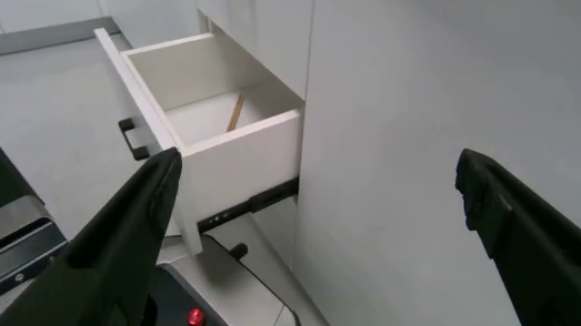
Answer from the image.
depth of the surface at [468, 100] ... 27.2cm
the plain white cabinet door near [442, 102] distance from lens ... 29.3cm
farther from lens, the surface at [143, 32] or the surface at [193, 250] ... The surface at [143, 32]
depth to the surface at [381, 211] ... 41.9cm
